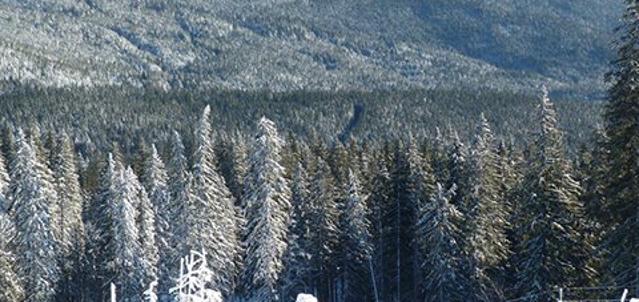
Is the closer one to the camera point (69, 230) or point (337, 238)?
point (337, 238)

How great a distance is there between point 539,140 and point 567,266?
4398 millimetres

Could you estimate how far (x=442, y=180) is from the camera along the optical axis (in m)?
57.5

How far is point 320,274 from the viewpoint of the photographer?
58355mm

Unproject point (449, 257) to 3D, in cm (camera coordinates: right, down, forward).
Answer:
(644, 528, 4517)

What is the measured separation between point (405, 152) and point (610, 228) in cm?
2723

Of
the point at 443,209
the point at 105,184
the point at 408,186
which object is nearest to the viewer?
the point at 443,209

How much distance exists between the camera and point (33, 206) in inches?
2138

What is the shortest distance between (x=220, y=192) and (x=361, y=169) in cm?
1341

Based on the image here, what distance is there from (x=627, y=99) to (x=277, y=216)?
23858 mm

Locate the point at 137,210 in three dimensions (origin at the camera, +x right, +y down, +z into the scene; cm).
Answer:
(-1211, 399, 6080)

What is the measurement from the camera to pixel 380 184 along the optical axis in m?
56.2

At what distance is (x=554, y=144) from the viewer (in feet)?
102

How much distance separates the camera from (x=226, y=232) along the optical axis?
188 ft

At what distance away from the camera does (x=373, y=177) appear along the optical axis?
60391 millimetres

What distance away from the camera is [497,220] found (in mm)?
44487

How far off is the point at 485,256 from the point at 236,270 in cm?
2242

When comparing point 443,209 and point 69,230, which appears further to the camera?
point 69,230

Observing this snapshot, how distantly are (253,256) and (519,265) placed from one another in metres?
19.6

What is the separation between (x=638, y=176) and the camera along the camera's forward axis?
29009mm

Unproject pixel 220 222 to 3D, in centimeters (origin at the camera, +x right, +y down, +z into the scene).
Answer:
(-594, 431, 5463)

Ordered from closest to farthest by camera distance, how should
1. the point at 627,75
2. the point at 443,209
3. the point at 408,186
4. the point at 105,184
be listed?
the point at 627,75
the point at 443,209
the point at 408,186
the point at 105,184

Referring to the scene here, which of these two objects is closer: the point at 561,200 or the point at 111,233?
the point at 561,200
